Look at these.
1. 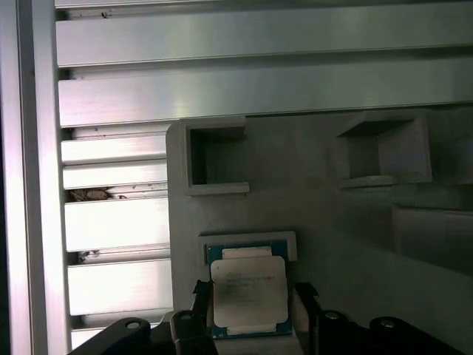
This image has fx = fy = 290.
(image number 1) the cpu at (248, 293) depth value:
0.166 m
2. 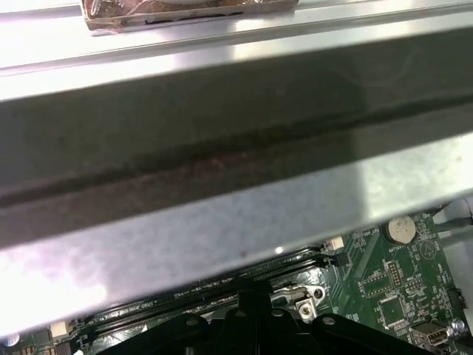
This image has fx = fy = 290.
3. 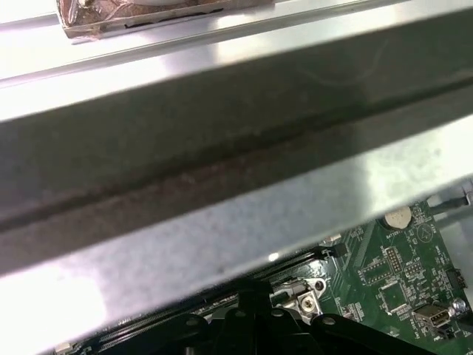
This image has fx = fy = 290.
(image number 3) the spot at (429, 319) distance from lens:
0.177 m
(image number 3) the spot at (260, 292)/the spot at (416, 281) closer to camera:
the spot at (260, 292)
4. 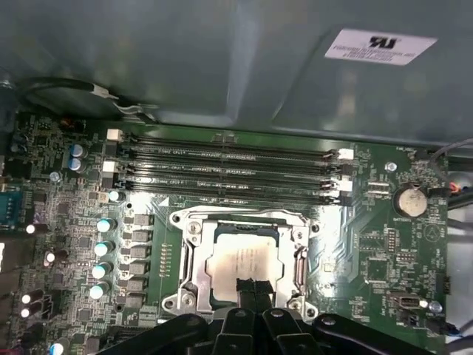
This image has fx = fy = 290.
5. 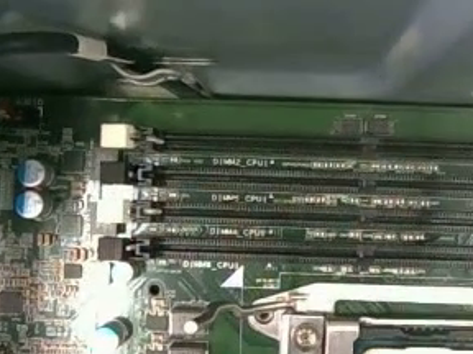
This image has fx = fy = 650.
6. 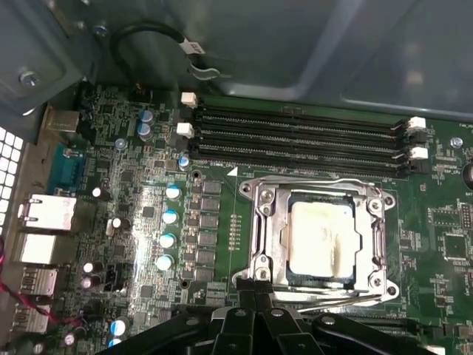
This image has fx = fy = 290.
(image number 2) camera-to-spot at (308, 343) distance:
0.092 m
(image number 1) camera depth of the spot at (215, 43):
0.193 m
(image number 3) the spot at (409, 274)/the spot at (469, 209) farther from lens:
the spot at (469, 209)
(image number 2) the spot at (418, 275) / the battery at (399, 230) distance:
0.035 m
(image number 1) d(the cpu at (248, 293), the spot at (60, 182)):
0.137 m
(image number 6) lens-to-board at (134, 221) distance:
0.180 m
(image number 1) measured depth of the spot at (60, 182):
0.187 m
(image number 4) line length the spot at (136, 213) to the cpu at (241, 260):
0.077 m
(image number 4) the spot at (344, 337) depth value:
0.101 m
